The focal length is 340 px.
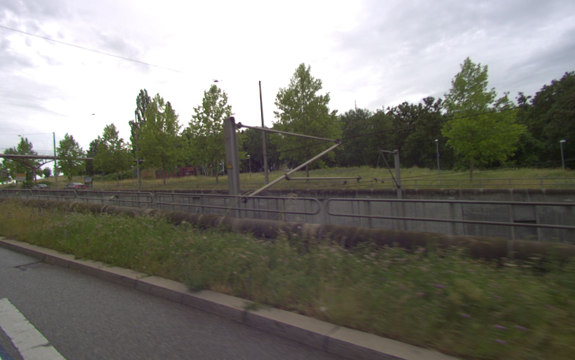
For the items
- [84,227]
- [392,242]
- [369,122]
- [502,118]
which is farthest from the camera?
[369,122]

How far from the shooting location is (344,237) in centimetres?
1926

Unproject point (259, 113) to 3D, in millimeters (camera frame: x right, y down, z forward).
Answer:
(-3069, -7016, 37253)

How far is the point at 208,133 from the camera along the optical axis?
4410 centimetres

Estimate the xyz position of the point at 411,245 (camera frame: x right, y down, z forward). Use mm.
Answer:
(6122, 3120, 17462)

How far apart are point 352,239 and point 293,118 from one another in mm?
17783

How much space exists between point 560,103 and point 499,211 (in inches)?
1541

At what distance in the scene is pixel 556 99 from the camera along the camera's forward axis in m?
43.0

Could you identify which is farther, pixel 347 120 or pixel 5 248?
pixel 347 120

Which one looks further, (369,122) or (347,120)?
(347,120)

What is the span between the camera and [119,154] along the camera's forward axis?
59.1 meters

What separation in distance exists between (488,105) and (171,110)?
144ft

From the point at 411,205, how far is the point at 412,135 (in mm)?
37063

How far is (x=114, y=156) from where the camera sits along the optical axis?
2363 inches

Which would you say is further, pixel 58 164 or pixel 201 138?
pixel 58 164

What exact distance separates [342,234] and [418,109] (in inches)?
1631

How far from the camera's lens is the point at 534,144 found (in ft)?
134

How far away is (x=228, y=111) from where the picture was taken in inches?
1796

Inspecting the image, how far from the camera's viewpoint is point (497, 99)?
89.1 ft

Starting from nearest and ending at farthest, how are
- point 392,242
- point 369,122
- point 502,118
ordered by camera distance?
point 392,242 → point 502,118 → point 369,122

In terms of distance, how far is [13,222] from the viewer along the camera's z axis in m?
10.2

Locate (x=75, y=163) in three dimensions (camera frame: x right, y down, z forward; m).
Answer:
(-46.01, -3.57, 72.15)

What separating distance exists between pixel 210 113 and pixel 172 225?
38.2 m
